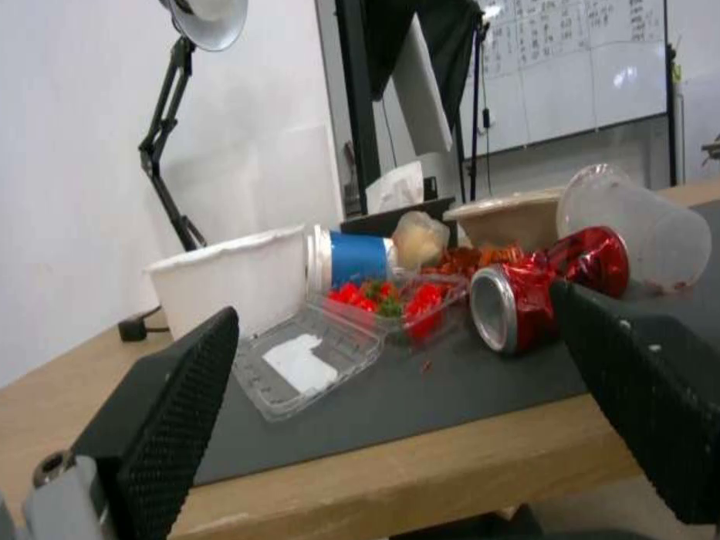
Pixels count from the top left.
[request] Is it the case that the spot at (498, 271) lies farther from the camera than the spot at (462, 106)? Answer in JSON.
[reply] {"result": false}
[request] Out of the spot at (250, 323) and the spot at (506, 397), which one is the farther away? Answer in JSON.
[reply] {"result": "spot at (250, 323)"}
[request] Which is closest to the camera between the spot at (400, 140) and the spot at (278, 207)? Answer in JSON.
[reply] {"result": "spot at (278, 207)"}
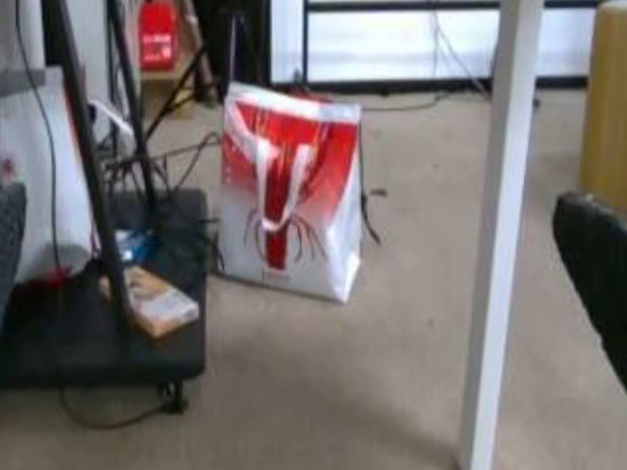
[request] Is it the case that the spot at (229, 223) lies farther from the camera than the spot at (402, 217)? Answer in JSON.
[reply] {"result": false}
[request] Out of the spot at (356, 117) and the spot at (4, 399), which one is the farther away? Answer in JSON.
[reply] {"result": "spot at (356, 117)"}
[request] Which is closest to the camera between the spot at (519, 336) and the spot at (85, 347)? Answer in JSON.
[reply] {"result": "spot at (85, 347)"}
